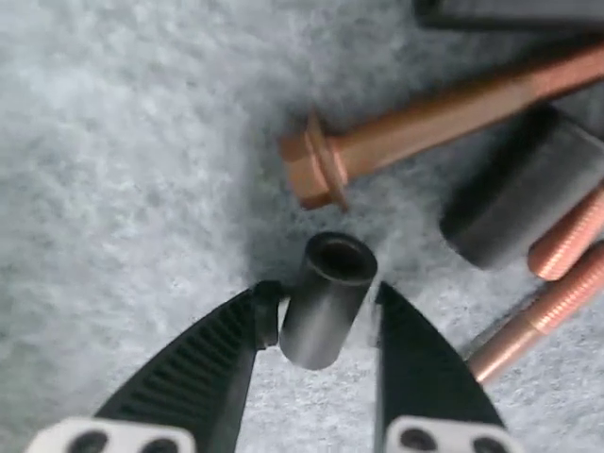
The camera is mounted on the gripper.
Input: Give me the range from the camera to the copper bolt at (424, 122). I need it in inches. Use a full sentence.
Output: From where the picture was taken, the copper bolt at (424, 122) is about 3.2 in away.
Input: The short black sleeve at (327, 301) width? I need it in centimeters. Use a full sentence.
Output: The breadth of the short black sleeve at (327, 301) is about 1.7 cm.
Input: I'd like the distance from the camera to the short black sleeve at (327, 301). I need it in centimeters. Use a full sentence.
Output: In this image, the depth of the short black sleeve at (327, 301) is roughly 10.0 cm.
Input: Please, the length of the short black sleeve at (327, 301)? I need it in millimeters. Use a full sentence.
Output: The longest side of the short black sleeve at (327, 301) is approximately 38 mm.
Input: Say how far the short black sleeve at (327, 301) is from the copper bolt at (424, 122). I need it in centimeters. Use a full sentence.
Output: Between the short black sleeve at (327, 301) and the copper bolt at (424, 122), the distance is 4.6 cm.
